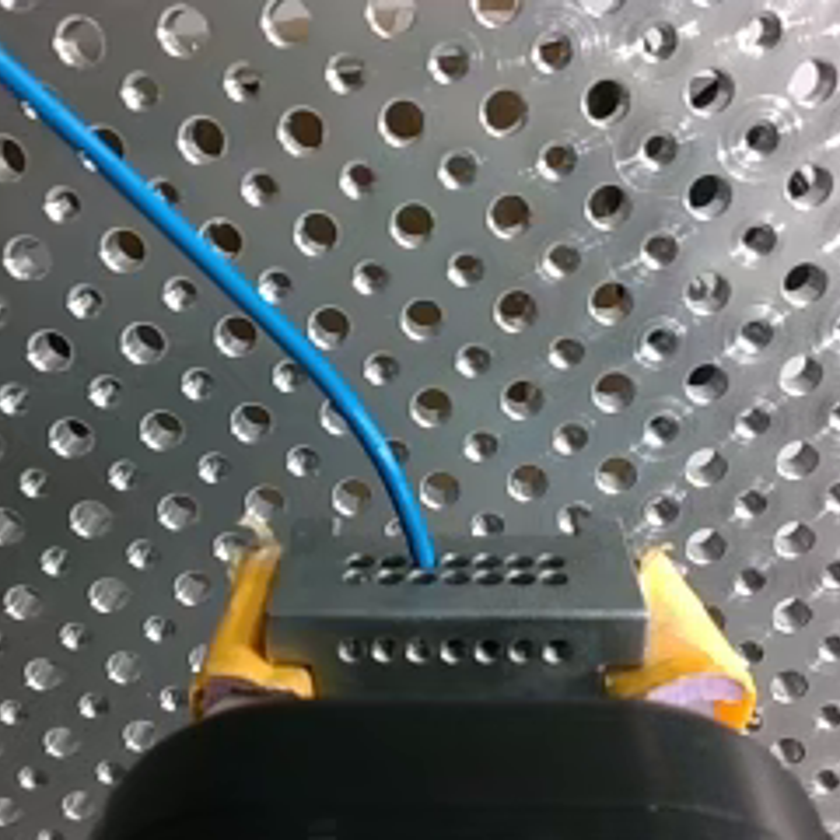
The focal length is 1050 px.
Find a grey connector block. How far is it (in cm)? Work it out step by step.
Pixel: (509, 621)
Edges: (271, 610), (645, 610)
Size in pixels = 645 - 271 = 374 px
Actual size ≈ 4.0 cm
Depth = focal length * actual size / size in pixels = 1050 * 4.0 / 374 = 11.2 cm
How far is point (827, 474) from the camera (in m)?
0.237
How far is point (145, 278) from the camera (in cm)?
21.9
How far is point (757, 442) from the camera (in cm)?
23.4
